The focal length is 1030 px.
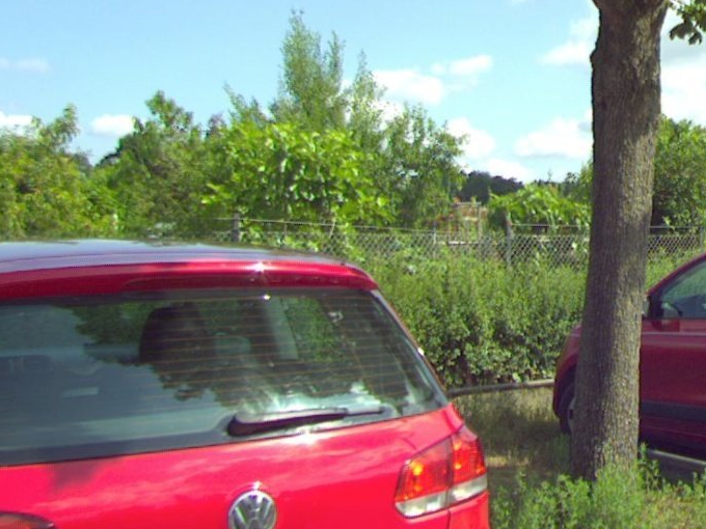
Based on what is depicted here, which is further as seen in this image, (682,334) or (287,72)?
(287,72)

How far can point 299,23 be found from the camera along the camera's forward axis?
108 ft

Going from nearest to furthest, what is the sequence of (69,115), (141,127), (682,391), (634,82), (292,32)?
1. (634,82)
2. (682,391)
3. (69,115)
4. (141,127)
5. (292,32)

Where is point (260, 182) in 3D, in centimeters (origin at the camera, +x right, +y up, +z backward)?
(-109, 99, -1320)

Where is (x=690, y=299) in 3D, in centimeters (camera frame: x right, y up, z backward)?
(228, -23, -668)

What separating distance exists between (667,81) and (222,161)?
369 inches

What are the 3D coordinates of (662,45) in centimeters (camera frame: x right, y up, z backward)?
(155, 106, -497)

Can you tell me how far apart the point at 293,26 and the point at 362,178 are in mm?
17880

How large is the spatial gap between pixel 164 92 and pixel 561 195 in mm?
8749

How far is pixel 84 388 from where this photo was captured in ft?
15.6

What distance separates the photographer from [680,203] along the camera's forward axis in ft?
43.3

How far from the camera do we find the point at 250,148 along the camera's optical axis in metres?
13.7

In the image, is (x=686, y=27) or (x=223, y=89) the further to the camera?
(x=223, y=89)

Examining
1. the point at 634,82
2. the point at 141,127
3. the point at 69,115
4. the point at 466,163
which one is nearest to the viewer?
the point at 634,82

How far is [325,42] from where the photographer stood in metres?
33.0

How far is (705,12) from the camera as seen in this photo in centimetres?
484

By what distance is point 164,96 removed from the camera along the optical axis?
19253 mm

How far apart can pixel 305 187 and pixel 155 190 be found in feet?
23.1

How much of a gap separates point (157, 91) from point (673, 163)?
959cm

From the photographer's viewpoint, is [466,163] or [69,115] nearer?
[69,115]

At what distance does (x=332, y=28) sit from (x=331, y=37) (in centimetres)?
28

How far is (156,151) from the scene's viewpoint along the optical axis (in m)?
19.6

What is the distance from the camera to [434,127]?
17.3 metres
